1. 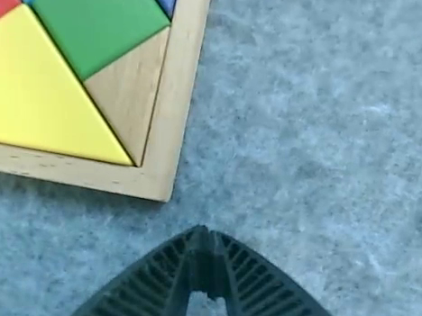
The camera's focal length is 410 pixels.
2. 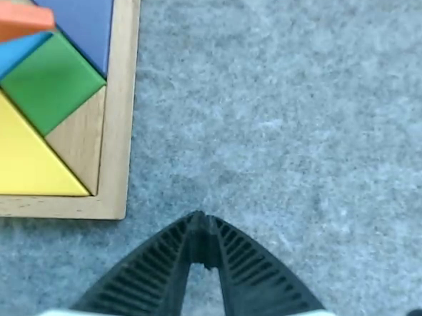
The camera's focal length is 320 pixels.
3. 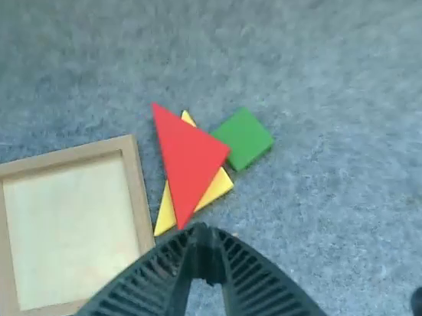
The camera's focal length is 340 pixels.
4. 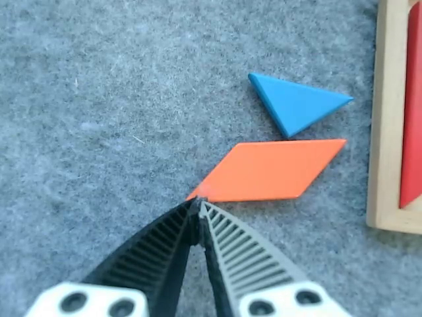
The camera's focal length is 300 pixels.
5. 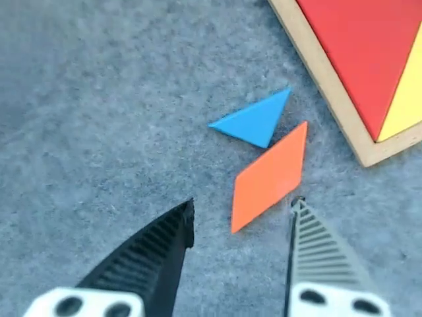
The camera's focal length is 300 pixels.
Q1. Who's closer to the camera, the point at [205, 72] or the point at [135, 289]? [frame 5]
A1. point at [135, 289]

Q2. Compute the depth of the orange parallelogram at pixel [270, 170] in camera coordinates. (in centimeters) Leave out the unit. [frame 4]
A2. 12.7

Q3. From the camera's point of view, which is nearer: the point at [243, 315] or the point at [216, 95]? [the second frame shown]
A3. point at [243, 315]

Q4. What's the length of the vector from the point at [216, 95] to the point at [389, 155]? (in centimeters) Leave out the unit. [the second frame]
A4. 8.0

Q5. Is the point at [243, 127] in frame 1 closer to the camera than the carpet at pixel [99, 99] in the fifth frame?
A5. Yes.

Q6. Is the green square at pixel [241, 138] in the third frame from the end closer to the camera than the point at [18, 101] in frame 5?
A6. No.

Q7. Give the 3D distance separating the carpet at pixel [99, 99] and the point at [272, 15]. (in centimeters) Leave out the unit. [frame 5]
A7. 10.8

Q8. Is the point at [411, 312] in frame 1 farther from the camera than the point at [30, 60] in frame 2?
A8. No.

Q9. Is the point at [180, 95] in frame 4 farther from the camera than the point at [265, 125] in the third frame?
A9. No.

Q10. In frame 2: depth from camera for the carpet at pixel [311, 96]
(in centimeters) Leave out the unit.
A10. 14.3

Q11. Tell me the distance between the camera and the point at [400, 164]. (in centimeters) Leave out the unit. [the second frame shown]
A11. 13.5

